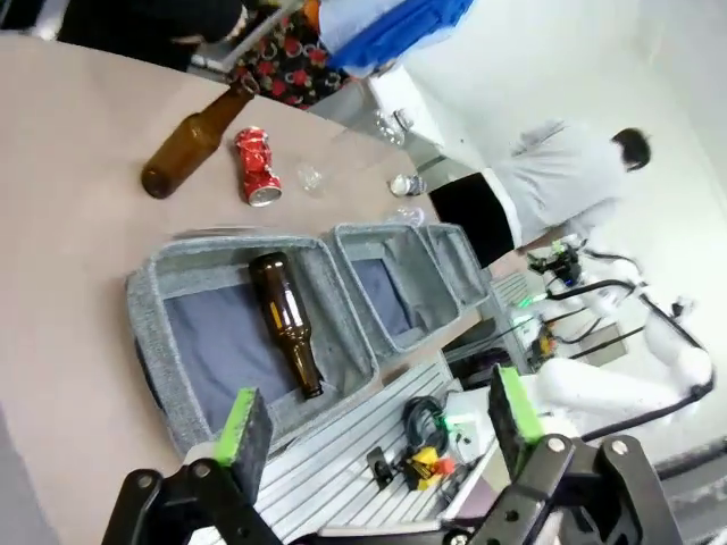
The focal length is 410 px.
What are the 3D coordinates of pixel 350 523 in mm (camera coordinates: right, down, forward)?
(-25, 448, 662)

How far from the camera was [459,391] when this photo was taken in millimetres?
1204

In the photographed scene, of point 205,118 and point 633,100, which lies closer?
point 205,118

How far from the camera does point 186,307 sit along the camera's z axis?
17.25 inches

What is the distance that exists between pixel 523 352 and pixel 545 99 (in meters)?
2.427

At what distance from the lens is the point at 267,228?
0.614 meters

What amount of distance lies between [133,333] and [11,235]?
0.164 metres

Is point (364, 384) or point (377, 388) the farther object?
point (377, 388)

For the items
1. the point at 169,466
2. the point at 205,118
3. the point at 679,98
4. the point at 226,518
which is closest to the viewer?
the point at 226,518

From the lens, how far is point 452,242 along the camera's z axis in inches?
45.03

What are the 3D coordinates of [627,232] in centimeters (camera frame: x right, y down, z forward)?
(219.8, -38.8, 293.6)

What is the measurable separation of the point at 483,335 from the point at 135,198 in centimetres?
225.4

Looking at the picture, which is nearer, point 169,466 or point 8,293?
point 8,293

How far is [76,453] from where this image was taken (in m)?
0.280

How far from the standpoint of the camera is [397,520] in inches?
30.11

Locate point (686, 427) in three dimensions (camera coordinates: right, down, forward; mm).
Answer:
(2867, 1322, 2677)

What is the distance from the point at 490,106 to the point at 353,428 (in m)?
3.451

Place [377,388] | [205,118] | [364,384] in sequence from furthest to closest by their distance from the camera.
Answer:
[377,388], [364,384], [205,118]

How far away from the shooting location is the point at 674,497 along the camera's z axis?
239.4 centimetres

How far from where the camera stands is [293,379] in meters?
0.529

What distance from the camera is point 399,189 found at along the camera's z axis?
3.445 feet

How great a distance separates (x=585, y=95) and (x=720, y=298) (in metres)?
2.105

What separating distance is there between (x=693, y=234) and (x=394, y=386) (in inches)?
125.67
